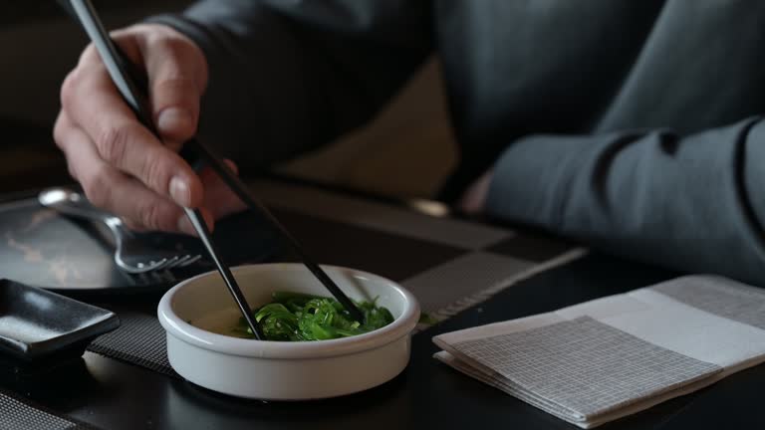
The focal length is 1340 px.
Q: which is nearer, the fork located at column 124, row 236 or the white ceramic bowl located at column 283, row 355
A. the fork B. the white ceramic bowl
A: B.
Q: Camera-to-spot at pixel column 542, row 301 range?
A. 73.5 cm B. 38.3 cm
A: A.
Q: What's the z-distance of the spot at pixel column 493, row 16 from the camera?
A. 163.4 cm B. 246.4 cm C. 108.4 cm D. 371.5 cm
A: C.
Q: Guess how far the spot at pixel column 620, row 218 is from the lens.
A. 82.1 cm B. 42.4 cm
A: A.
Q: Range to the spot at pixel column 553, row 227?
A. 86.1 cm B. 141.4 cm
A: A.
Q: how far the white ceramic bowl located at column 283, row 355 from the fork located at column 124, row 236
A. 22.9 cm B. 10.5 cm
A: A.
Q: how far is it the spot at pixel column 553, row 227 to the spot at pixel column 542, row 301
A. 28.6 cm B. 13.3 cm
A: B.
